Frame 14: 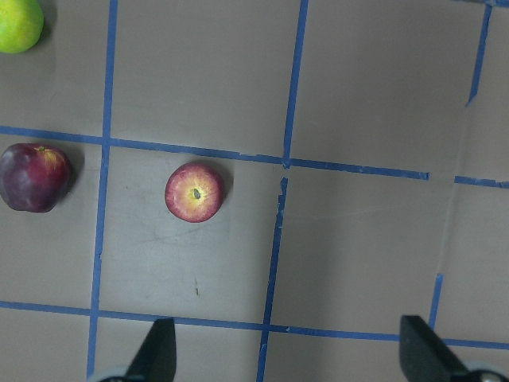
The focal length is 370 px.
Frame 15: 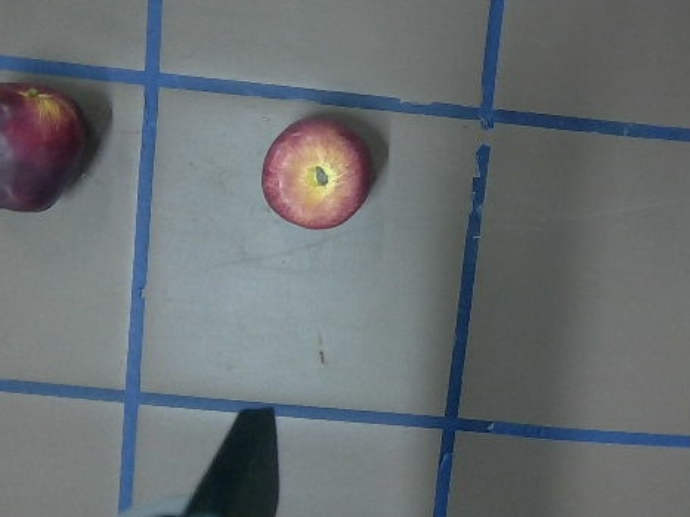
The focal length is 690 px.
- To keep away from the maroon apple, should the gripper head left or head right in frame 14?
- right
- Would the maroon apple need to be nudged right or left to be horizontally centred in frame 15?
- right
